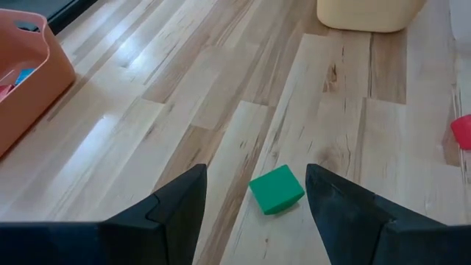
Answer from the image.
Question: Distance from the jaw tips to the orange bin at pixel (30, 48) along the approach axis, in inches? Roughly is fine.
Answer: 10 in.

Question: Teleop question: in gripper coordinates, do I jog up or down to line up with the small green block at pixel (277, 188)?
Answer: Down.

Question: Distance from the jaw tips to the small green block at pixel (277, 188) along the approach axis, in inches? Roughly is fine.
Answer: 3 in.

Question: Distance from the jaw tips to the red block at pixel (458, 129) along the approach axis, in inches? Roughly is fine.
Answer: 5 in.

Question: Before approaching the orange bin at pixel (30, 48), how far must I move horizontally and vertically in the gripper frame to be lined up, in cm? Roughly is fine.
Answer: Left: 31 cm, up: 6 cm.

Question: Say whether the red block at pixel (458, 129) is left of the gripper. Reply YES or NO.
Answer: NO.

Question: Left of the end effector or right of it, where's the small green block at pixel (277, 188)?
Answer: Right.

